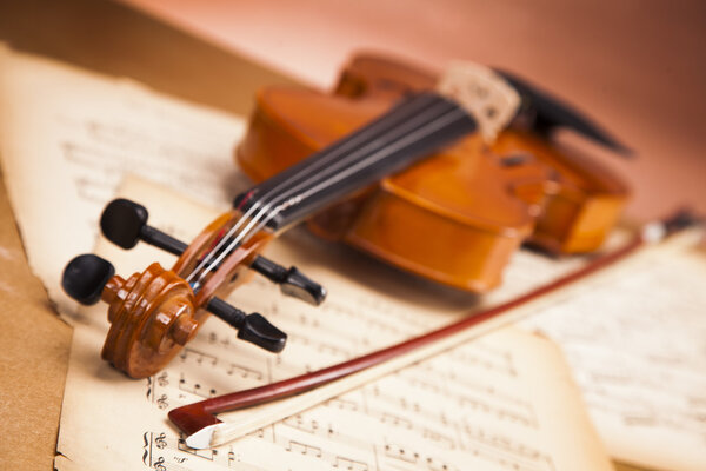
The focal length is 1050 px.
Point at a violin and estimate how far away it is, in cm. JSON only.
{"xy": [299, 198], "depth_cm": 52.8}
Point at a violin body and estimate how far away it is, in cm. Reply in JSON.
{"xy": [438, 190], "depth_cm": 61.5}
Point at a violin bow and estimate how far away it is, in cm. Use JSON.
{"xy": [390, 356], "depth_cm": 52.5}
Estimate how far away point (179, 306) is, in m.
0.438
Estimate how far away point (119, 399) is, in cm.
45.8
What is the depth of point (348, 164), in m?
0.576
